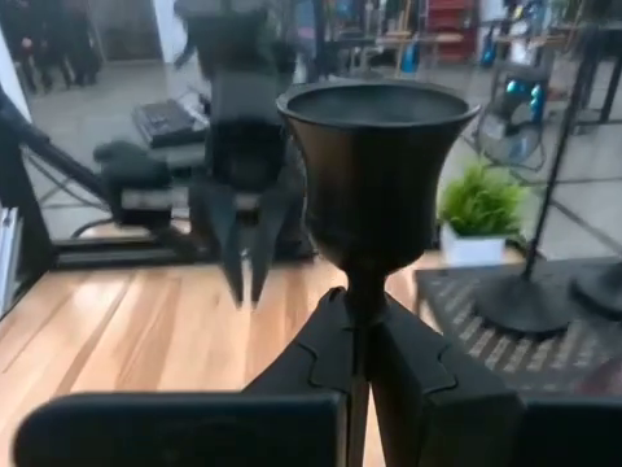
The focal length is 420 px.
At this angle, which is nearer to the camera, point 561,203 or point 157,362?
point 157,362

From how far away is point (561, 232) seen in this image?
7.709 feet

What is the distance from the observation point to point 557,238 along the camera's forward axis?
7.520 ft

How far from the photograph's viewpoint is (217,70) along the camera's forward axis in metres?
0.308

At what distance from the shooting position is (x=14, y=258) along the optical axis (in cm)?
56.7

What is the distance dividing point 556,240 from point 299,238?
214.3 cm

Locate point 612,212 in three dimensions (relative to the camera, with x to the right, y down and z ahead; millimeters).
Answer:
(1880, -133, 2567)

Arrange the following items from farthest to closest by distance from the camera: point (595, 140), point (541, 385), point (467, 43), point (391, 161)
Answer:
point (467, 43), point (595, 140), point (541, 385), point (391, 161)

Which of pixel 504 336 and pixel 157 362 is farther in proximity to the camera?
pixel 157 362

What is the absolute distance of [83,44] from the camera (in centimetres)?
403.0

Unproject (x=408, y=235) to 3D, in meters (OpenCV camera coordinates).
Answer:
(0.019, 0.000, 0.083)

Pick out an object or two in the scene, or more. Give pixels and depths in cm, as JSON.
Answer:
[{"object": "cup", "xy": [353, 301], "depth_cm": 9.1}]

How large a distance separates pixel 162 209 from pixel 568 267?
13.04 inches

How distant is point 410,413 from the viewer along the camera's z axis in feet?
0.210

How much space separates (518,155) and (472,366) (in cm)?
353.1

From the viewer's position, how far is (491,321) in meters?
0.289

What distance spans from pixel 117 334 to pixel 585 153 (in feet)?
13.069

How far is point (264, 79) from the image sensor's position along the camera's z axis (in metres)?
0.275
